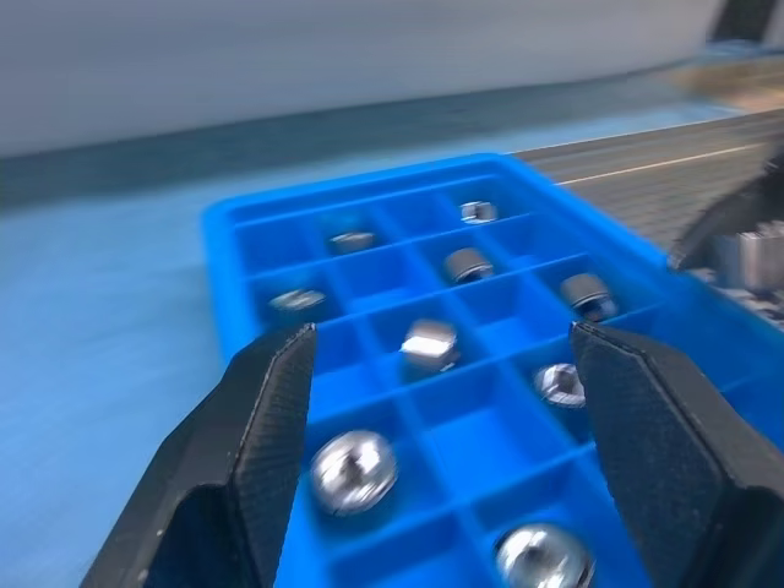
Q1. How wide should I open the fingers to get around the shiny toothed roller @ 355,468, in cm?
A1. Around 3.4 cm.

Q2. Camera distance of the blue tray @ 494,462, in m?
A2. Around 0.211 m.

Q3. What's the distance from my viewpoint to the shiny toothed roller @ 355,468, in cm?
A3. Around 19.1 cm.

